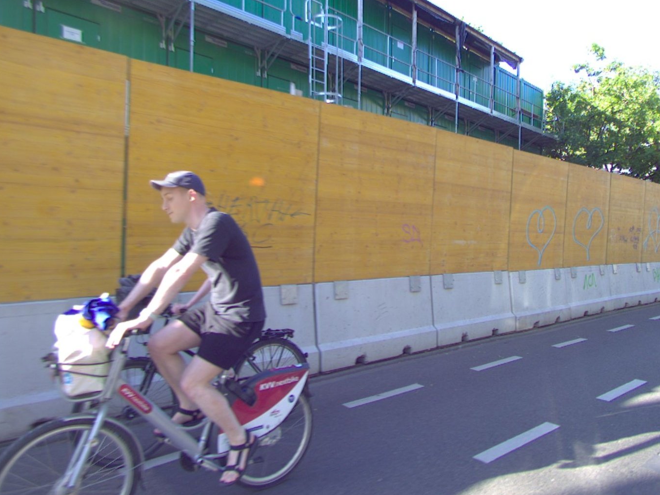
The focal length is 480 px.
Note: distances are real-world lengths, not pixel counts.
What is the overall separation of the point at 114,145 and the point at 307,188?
2.01 meters

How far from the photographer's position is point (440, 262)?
22.8 feet

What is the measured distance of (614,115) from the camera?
24289 mm

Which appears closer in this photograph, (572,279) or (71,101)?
(71,101)

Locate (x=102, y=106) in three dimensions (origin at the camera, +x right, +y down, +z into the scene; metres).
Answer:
(-1.91, -1.15, 4.21)

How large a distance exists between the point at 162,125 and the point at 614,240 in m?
10.1

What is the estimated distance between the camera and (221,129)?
15.9ft

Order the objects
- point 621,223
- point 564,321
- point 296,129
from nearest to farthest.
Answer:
point 296,129 < point 564,321 < point 621,223

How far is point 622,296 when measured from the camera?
1056 cm

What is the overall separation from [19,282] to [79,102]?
1468 millimetres

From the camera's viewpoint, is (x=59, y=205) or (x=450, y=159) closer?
(x=59, y=205)

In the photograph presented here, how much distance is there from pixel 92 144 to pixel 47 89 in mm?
504

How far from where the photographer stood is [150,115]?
4451 mm

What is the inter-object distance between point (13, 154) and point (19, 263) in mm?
815

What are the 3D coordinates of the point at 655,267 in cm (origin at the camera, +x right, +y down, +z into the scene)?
(845, 49, 1203)

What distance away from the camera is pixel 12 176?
3.90m

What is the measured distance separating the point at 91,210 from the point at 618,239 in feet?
35.4

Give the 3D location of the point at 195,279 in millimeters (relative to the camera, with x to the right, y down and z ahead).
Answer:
(-677, 156, 2514)

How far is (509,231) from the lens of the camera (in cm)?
793

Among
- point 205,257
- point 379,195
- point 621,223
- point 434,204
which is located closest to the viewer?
point 205,257

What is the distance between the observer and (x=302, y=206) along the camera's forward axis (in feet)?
18.0

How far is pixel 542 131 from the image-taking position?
21408 millimetres

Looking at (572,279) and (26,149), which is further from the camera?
(572,279)
